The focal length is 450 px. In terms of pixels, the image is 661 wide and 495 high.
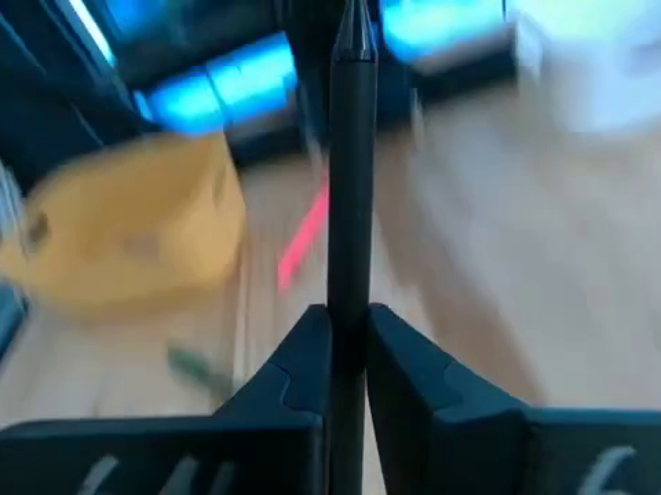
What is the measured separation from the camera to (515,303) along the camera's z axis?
266 millimetres

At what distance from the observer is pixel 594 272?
265 millimetres

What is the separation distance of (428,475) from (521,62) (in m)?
0.417

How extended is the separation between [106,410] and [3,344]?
174mm

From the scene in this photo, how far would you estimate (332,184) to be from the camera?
0.095m

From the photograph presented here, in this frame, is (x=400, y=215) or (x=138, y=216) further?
(x=138, y=216)

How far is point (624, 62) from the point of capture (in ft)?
0.995

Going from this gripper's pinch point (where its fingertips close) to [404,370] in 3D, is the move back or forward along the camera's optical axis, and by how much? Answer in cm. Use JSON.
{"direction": "back", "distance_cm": 3.5}

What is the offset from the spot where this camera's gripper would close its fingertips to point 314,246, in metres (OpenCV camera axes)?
(-0.018, -0.019, 0.247)

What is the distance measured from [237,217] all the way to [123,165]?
0.443ft

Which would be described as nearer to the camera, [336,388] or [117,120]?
[336,388]

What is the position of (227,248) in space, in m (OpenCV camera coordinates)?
(-0.084, 0.001, 0.360)

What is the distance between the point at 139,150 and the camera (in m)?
0.409

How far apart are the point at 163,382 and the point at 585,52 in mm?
366

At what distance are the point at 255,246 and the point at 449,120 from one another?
8.57 inches

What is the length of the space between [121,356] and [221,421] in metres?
0.342

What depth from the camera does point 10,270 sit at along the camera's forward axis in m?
0.346

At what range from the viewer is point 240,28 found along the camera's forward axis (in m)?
0.722

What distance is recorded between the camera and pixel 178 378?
0.992ft

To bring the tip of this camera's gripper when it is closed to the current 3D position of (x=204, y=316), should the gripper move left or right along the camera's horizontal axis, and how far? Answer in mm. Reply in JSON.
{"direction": "left", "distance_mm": 102}

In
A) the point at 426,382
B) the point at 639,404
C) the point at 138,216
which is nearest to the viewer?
the point at 426,382

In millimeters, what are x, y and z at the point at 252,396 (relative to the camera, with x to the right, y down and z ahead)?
(-11, 21, 62)

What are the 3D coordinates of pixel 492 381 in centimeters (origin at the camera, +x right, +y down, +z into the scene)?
(8.5, 7.1, 23.7)

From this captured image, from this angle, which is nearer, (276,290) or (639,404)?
(639,404)

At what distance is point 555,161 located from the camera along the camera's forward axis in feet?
1.118

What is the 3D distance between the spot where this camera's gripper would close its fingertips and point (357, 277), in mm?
18

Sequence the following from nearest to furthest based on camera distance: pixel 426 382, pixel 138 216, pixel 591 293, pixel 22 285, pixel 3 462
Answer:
pixel 3 462
pixel 426 382
pixel 591 293
pixel 22 285
pixel 138 216
